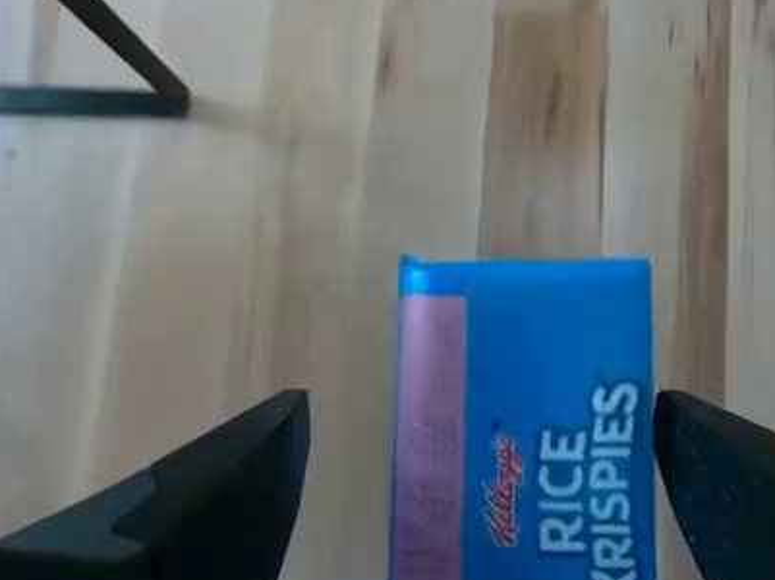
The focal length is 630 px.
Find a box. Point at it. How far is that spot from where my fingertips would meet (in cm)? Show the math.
Where the fingertips would meet: at (491, 422), depth ~ 11.0 cm
Box: at (520, 488), depth ~ 9.9 cm
Forward = object depth - fingertip depth = 9.9 - 11.0 = -1.1 cm
Right of the fingertips ~ 0.4 cm
Down from the fingertips ~ 0.9 cm
Distance = sqrt(forward**2 + right**2 + down**2) = sqrt((-1.1)**2 + 0.4**2 + 0.9**2) = 1.5 cm
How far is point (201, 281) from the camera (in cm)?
23.5
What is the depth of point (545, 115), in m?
0.234
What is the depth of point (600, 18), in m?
0.238
